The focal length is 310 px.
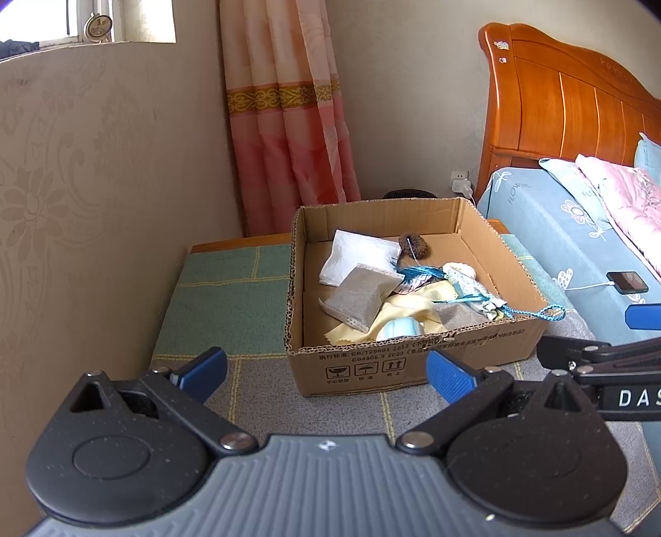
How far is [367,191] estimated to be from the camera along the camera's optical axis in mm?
1268

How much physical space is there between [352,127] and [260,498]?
122.3 cm

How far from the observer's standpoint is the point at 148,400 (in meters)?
0.076

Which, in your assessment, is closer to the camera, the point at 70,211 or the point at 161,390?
the point at 161,390

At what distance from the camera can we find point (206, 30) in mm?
490

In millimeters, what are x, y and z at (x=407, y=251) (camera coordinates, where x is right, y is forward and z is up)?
(108, 402, 35)

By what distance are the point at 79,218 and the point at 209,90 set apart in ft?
1.631

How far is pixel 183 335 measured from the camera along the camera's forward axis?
0.342m

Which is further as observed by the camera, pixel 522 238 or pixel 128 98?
pixel 522 238

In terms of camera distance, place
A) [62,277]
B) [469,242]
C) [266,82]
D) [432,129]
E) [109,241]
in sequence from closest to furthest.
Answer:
[62,277] → [109,241] → [469,242] → [266,82] → [432,129]

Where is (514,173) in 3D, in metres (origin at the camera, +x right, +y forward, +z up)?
(0.706, 0.954, 0.391)

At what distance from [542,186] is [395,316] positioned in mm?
990

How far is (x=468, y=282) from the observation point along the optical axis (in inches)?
11.81

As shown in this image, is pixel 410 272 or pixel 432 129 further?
pixel 432 129

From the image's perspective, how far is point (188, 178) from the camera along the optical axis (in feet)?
1.608

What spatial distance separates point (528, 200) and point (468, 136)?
0.462m

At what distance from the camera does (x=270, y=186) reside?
0.800 meters

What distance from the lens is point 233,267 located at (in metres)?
0.436

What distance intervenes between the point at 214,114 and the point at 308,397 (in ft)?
2.110

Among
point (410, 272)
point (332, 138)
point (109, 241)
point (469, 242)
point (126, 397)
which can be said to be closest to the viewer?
point (126, 397)

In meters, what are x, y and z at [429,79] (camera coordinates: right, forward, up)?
(0.402, 0.970, 0.772)

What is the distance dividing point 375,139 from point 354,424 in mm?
1119

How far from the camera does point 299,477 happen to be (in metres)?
0.049
